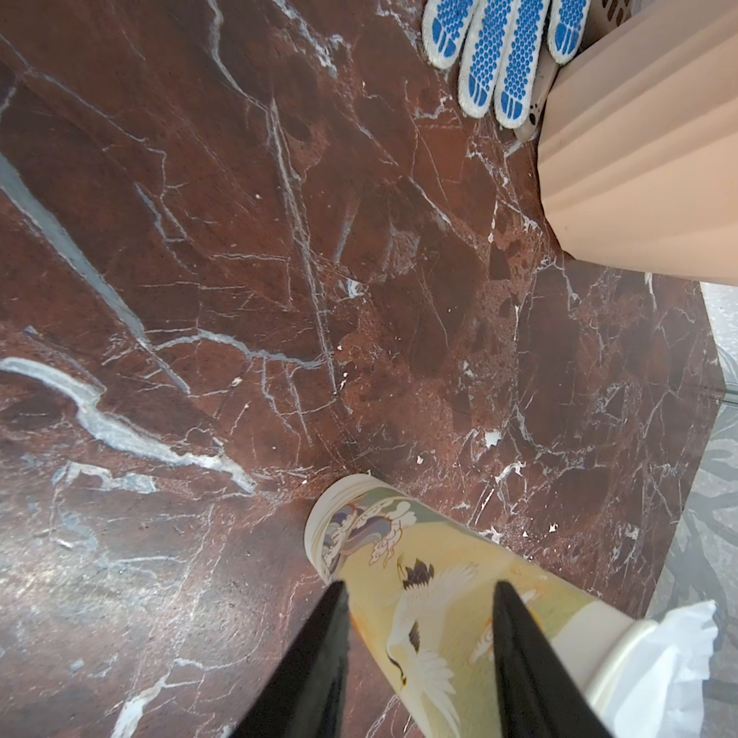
How far ahead of the fingertips is the cup, measured along the gripper's pointing direction, in cm? Number only. Answer: 5.6
